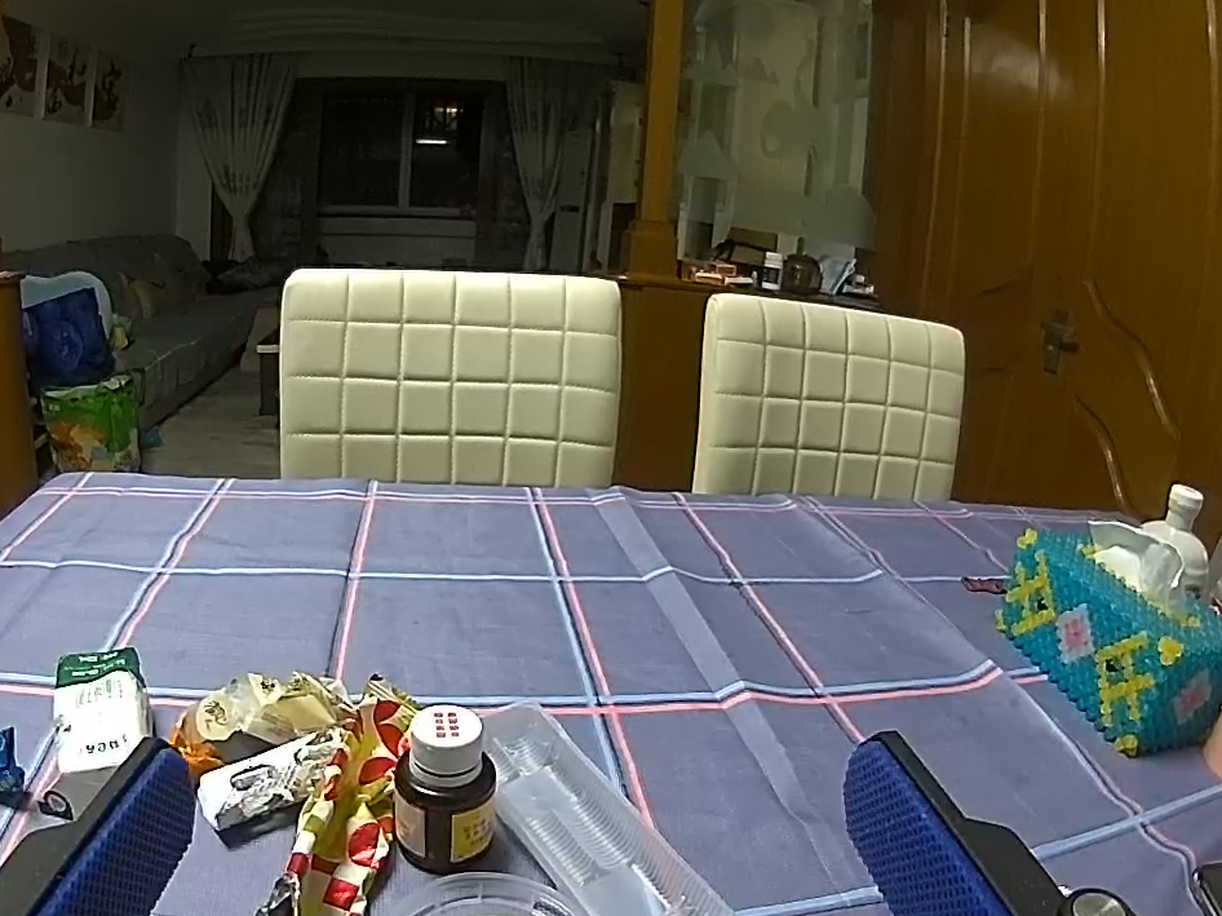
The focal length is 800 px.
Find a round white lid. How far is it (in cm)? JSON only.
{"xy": [445, 742], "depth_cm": 31.5}
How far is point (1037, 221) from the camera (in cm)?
152.0
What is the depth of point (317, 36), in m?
4.927
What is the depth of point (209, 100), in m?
5.124
